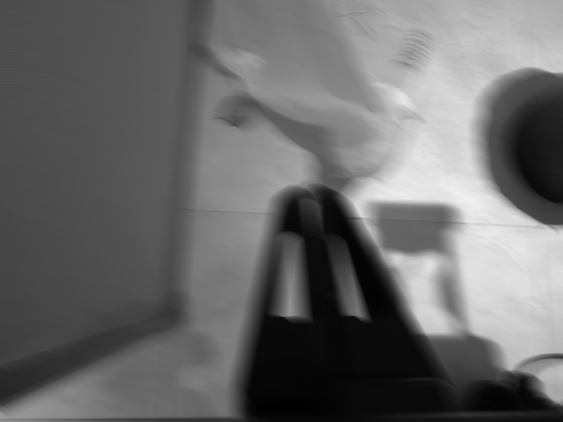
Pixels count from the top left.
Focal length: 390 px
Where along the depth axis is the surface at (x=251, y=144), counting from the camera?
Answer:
71 cm
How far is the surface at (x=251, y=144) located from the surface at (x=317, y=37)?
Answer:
22 cm
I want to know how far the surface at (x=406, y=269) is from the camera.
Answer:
68 cm
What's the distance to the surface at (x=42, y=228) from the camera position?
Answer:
30 cm
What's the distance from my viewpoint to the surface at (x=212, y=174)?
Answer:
69 cm
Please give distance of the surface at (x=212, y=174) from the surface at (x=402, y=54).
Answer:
38 cm
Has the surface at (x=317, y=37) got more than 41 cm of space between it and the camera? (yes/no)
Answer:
Yes
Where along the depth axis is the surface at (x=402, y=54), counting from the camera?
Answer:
67 cm
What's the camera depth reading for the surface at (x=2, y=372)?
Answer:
27 cm
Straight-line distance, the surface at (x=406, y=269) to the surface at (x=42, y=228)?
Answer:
56 cm
